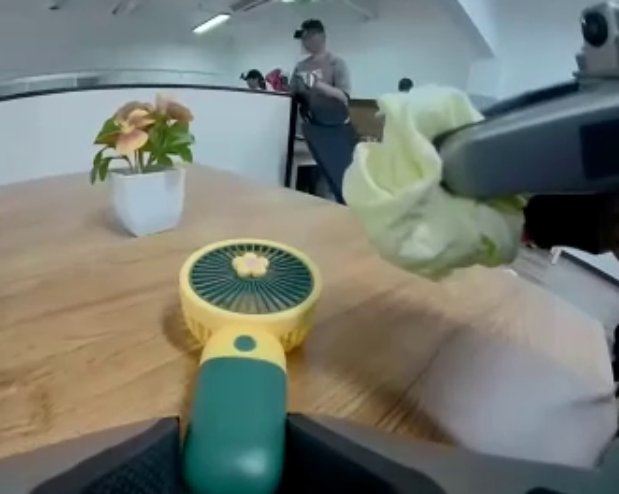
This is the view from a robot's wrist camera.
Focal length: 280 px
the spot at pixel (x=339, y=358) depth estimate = 6 inches
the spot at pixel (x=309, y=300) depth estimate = 6 inches
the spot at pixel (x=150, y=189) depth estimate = 10 inches
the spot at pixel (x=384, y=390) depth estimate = 6 inches
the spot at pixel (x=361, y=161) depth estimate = 5 inches
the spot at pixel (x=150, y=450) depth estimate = 2 inches
